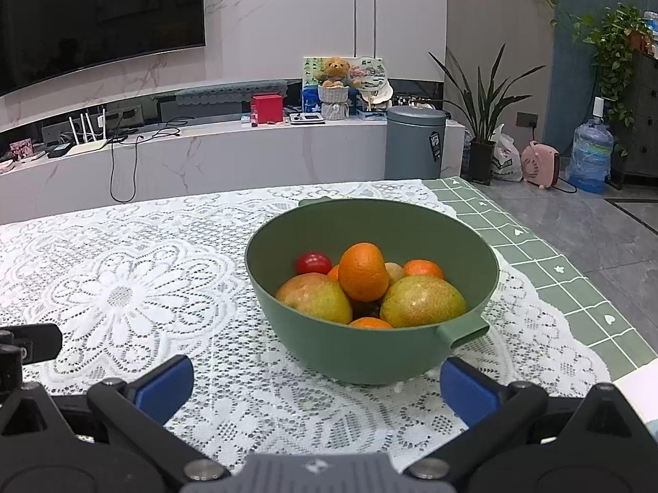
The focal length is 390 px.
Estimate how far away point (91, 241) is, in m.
0.490
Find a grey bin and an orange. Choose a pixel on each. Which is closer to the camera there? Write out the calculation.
Grey bin: pixel (414, 144), depth ≈ 144.2 cm
Orange: pixel (364, 272), depth ≈ 28.8 cm
Depths: 28.8 < 144.2
Closer to the camera: orange
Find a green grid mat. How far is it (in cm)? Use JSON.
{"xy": [554, 272], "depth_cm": 40.4}
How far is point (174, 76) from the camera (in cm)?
156.8
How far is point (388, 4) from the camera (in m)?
1.540
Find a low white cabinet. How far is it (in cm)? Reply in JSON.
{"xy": [222, 159], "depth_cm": 157.9}
